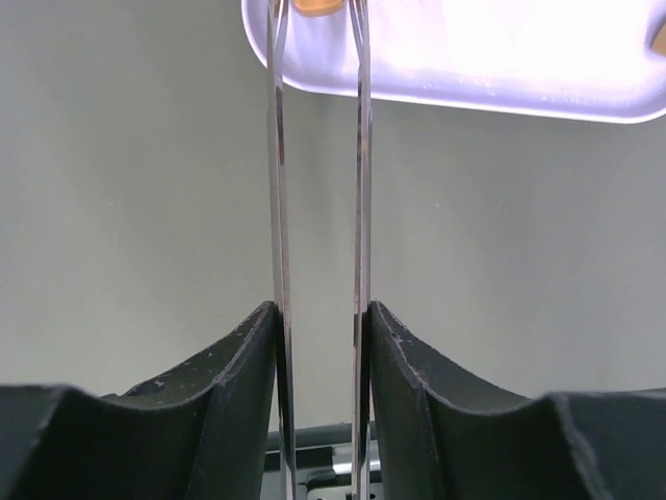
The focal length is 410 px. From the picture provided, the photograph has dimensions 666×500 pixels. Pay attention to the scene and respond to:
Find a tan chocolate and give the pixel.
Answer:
(312,5)

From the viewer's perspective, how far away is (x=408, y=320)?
0.261 meters

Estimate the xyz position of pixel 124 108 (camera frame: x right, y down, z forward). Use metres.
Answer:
(-0.110, -0.076, 0.212)

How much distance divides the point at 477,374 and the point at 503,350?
0.025 metres

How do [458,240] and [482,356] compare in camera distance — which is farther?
[482,356]

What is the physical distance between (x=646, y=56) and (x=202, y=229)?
0.812 feet

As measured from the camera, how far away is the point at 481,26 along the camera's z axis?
0.194m

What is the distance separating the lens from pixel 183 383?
7.5cm

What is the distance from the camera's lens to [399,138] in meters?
0.216

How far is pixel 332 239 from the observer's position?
0.787 ft

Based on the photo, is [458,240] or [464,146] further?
[458,240]

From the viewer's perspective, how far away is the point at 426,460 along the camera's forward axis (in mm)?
61

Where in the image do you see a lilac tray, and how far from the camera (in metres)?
[468, 73], 0.202 metres

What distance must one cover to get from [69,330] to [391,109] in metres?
0.248

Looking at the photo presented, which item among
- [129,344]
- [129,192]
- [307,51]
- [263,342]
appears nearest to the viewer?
[263,342]

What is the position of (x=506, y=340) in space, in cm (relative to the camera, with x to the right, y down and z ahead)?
(11.4, 5.7, 26.7)

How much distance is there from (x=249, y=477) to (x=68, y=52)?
220 millimetres

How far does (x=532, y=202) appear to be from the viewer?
9.02 inches

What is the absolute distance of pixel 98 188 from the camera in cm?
22.9
